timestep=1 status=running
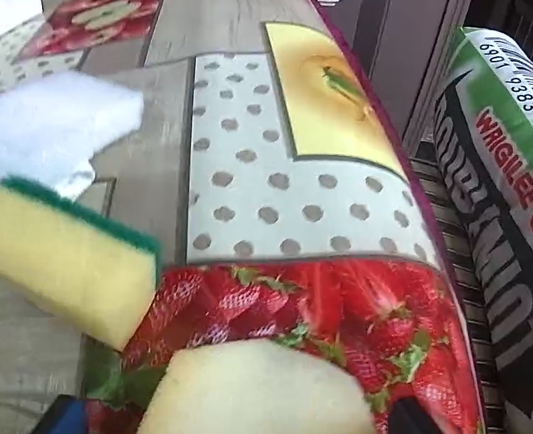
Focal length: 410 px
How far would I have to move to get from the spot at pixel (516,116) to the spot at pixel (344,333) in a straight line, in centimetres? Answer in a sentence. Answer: It comes to 34.9 cm.
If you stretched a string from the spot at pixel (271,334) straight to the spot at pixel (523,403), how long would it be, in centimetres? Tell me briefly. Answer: Roughly 25.6 cm in a straight line.
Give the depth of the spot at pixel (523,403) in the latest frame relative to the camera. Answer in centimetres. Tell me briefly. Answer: 25.2 cm or so.
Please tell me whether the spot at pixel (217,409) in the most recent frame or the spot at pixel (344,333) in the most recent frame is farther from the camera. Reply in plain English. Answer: Probably the spot at pixel (344,333) in the most recent frame.
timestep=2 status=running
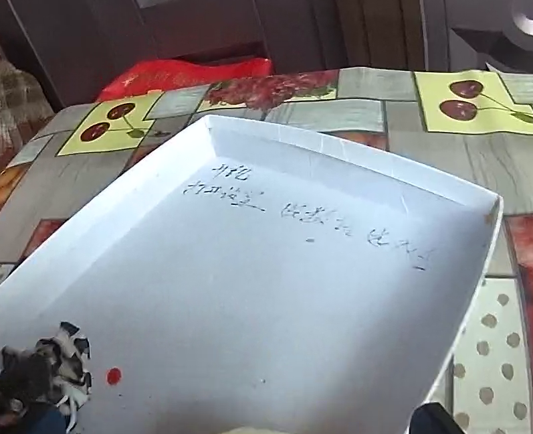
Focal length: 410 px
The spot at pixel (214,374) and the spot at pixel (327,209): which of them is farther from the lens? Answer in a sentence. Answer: The spot at pixel (327,209) is further away.
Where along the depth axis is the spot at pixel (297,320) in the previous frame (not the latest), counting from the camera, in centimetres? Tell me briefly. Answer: Around 13.5 cm.
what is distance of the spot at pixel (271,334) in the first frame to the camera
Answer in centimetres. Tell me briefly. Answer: 13.1 cm, roughly.
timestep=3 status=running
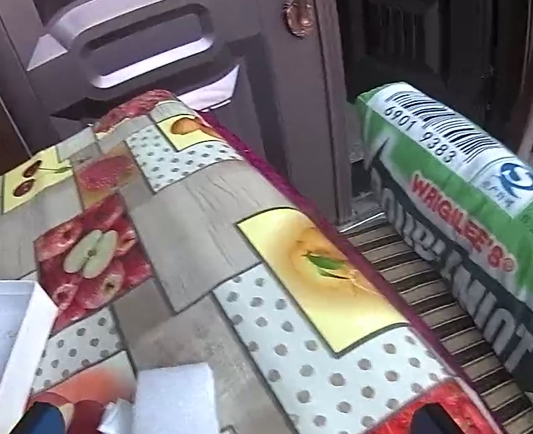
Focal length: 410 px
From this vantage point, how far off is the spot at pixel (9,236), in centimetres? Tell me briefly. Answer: Looks like 45.4 cm.
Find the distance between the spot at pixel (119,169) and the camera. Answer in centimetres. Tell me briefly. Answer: 49.6 cm, roughly.
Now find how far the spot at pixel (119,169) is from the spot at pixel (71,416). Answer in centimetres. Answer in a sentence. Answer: The distance is about 31.6 cm.
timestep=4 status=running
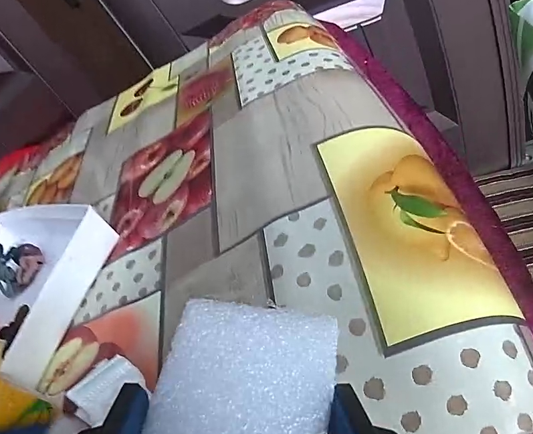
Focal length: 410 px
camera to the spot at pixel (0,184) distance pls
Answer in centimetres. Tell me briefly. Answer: Around 65.1 cm.
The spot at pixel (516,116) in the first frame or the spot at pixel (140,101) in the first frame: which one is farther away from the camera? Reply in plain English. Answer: The spot at pixel (516,116) in the first frame, by depth.
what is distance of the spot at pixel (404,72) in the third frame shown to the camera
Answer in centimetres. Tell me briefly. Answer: 169.2 cm.
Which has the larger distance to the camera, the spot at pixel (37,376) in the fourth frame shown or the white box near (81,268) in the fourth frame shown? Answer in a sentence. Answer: The white box near (81,268) in the fourth frame shown is the farther one.
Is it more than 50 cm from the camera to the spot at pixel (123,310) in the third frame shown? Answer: No.
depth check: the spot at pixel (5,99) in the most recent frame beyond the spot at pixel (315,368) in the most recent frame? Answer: Yes.
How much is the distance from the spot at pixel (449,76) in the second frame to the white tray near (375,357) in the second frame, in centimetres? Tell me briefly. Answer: Estimated: 34.4 cm.
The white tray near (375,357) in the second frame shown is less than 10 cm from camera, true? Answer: No.
